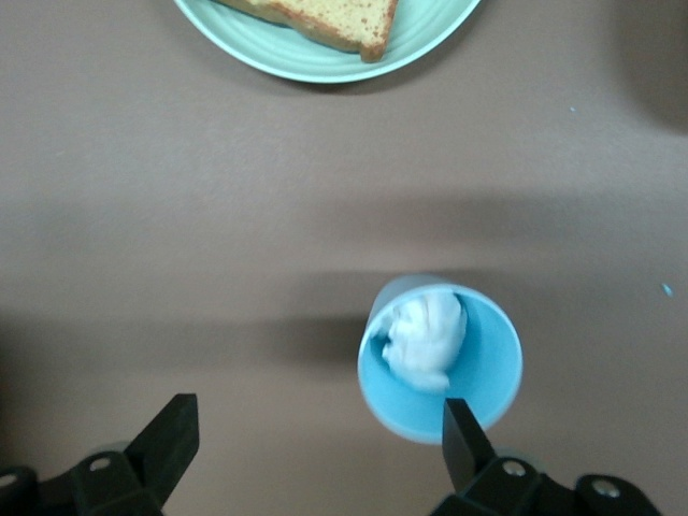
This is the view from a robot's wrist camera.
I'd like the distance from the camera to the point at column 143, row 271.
27.4cm
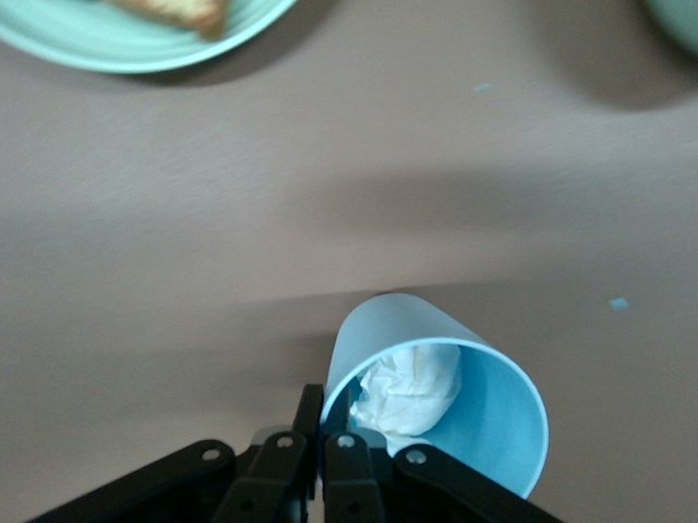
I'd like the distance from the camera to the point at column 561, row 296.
22.1cm
